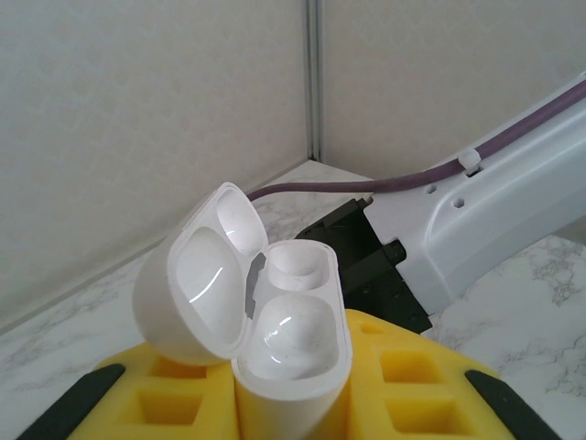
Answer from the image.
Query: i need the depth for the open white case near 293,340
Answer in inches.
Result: Around 2.8 in.
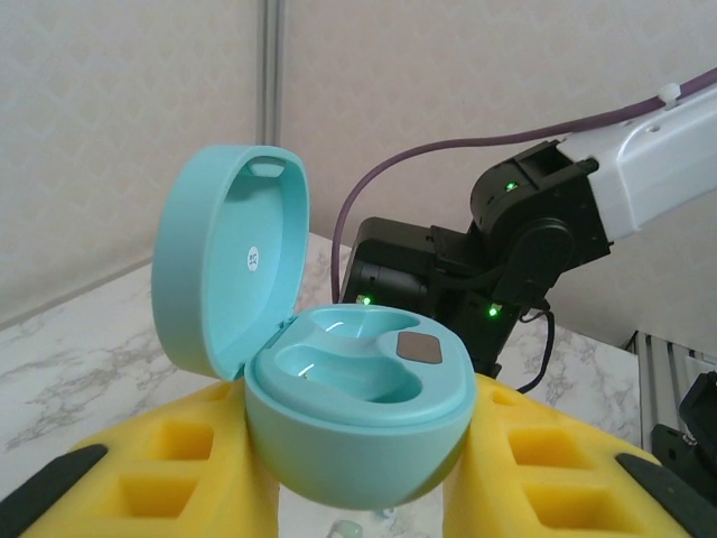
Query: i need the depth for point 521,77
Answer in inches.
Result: Around 24.7 in.
